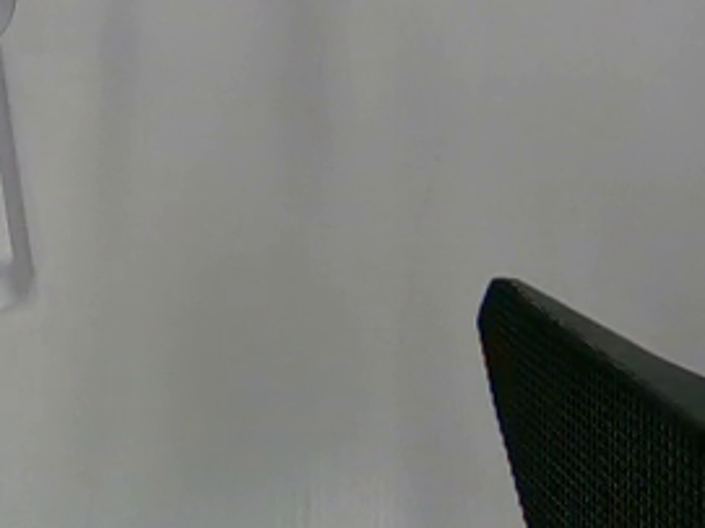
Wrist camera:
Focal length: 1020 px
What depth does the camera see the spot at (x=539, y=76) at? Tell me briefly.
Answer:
48.6 cm, roughly.
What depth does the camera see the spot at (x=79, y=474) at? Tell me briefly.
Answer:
47.5 cm, roughly.
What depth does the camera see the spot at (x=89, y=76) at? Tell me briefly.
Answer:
52.3 cm, roughly.
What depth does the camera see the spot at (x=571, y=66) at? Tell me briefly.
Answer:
48.5 cm, roughly.
